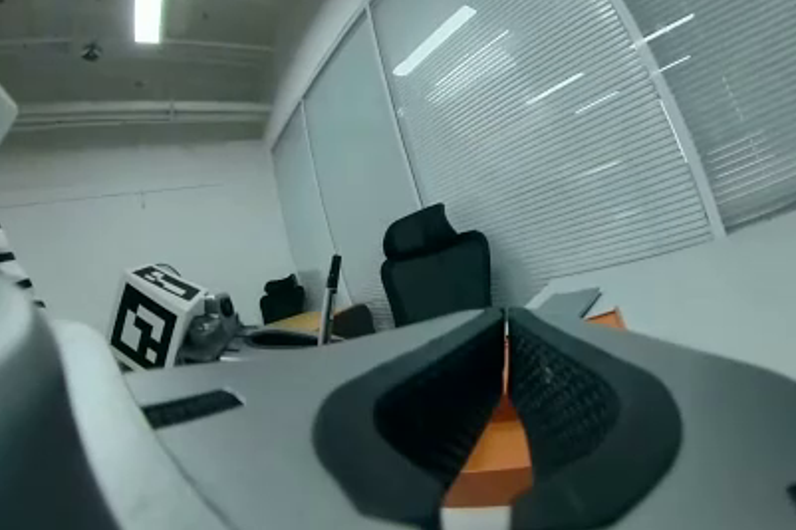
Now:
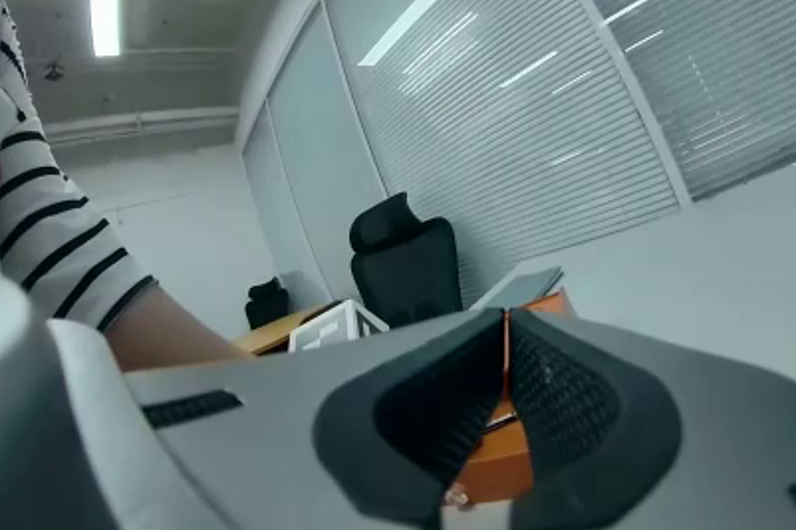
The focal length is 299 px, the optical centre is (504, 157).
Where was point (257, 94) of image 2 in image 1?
[292, 93]
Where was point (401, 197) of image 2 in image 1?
[439, 208]
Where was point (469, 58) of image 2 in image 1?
[512, 76]
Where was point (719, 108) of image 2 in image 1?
[754, 138]
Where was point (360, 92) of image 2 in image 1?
[398, 100]
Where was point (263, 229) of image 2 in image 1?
[285, 226]
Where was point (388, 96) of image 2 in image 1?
[420, 105]
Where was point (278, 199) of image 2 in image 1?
[305, 198]
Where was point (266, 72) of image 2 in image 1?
[302, 74]
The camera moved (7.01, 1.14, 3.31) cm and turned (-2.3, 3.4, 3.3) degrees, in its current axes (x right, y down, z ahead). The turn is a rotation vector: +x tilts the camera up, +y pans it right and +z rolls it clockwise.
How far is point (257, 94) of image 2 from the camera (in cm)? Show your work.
Match in image 1: (292, 93)
Lens distortion: too large to triangulate
Depth by eye ≈ 206.6 cm
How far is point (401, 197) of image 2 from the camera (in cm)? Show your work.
Match in image 1: (439, 208)
Lens distortion: small
Corrected for the turn = (439, 208) rotated by (2.3, -3.4, -3.3) degrees = (423, 201)
Parallax in x = 423 - 401 = 22 px
Pixels from centre = 423 - 504 = -81 px
Depth = (focal length * move right - pixels from centre * move ahead) / parallax = (299 * 7.01 - (-81) * 3.31) / 22 = (2095.99 - (-268.11)) / 22 = 2364.1 / 22 = 107.5 cm
